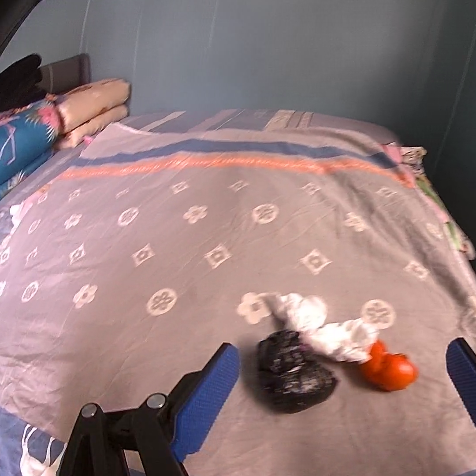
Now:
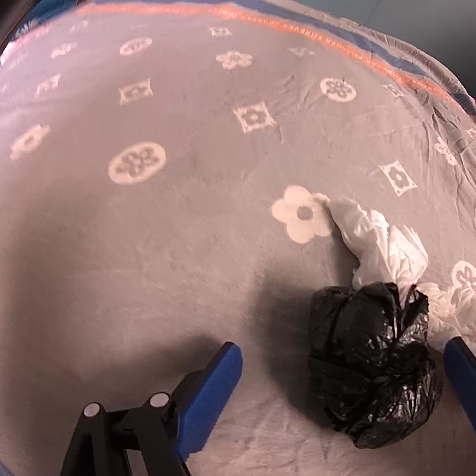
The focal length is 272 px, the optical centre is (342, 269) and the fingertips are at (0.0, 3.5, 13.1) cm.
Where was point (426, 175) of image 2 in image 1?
[338, 249]
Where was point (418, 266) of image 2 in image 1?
[317, 317]
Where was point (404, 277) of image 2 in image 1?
[307, 325]
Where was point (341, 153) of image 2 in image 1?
[273, 261]
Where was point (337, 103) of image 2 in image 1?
[266, 224]
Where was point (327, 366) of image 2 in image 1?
[263, 374]
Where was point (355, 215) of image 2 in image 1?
[277, 301]
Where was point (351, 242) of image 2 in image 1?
[279, 316]
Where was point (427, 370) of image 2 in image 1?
[317, 369]
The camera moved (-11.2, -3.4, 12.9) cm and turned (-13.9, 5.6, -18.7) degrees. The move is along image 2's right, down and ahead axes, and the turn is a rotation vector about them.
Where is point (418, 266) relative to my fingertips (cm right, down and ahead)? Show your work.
Match in image 1: (317, 317)
Lens distortion: small
With the camera's turn undone = (317, 317) rotated by (13.9, -5.6, 18.7) degrees = (287, 237)
Shift in x = 287 − 418 = -131 px
Pixels from centre = 287 − 342 = -55 px
Depth = (focal length × move right − pixels from centre × move ahead) / shift = (272 × (-11.2) − (-55) × 12.9) / (-131) = (-3046.4 − (-709.5)) / (-131) = -2336.9 / (-131) = 17.8 cm
Right of the camera ≈ 5.2 cm
Down from the camera ≈ -0.2 cm
Offset = (right, down, depth) − fingertips = (5.2, -0.2, 17.8) − (0.0, 3.5, 13.1) = (5.2, -3.7, 4.7) cm
Between the fingers? no
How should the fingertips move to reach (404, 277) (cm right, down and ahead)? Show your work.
Match in image 1: (307, 325)
Lens distortion: small
With the camera's turn undone = (307, 325) rotated by (13.9, -5.6, 18.7) degrees = (275, 241)
Shift in x = 275 − 404 = -129 px
Pixels from centre = 275 − 342 = -67 px
Depth = (focal length × move right − pixels from centre × move ahead) / shift = (272 × (-11.2) − (-67) × 12.9) / (-129) = (-3046.4 − (-864.3)) / (-129) = -2182.1 / (-129) = 16.9 cm
Right of the camera = (x − centre x) × depth / focal length = (404 − 342) × 16.9 / 272 = 3.9 cm
Down from the camera = (y − centre y) × depth / focal length = (277 − 269) × 16.9 / 272 = 0.5 cm
Offset = (right, down, depth) − fingertips = (3.9, 0.5, 16.9) − (0.0, 3.5, 13.1) = (3.9, -3.0, 3.8) cm
Between the fingers? no
